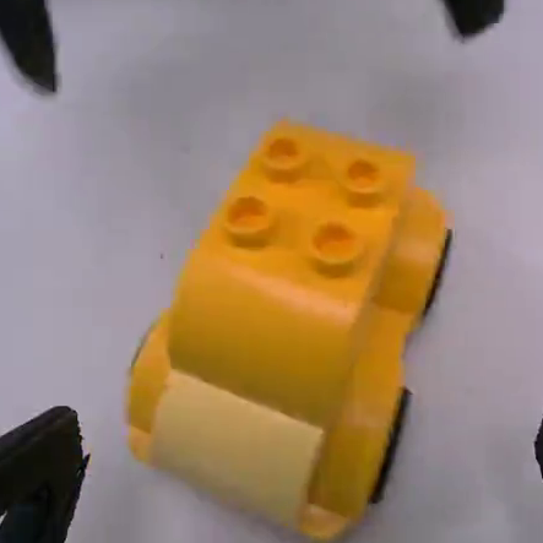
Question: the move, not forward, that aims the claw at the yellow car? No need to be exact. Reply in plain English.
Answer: 5 mm to the left and 26 mm up in the tool frame.

